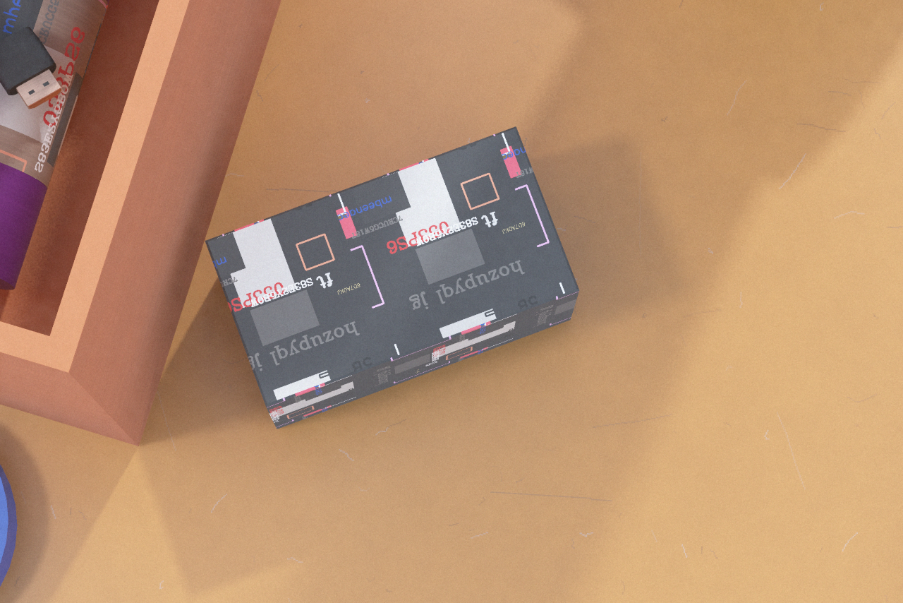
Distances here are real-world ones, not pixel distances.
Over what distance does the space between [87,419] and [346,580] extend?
0.123 m

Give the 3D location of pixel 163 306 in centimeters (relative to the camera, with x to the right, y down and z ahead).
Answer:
(-10.6, 0.2, 109.0)

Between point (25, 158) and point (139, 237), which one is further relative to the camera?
point (25, 158)

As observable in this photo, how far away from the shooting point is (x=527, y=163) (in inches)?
42.50

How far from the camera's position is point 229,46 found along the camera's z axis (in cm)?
106.0

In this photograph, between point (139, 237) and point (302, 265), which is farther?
point (302, 265)

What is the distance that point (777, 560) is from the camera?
113.3 cm

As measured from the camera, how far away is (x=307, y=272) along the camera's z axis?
3.520ft

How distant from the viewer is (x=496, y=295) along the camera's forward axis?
1.072m

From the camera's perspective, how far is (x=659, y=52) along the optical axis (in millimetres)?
1163

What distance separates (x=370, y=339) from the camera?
106.9 centimetres

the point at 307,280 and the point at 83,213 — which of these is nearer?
the point at 307,280

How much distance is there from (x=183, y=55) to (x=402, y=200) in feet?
0.469

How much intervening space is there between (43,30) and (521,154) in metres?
0.185

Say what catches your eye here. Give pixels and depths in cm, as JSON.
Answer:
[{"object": "plug", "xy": [27, 68], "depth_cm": 108.7}]

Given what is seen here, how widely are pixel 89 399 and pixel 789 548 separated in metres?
0.293

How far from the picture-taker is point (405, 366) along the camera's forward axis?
1.098m

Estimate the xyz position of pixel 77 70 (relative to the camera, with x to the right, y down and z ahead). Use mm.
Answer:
(-141, -87, 1118)
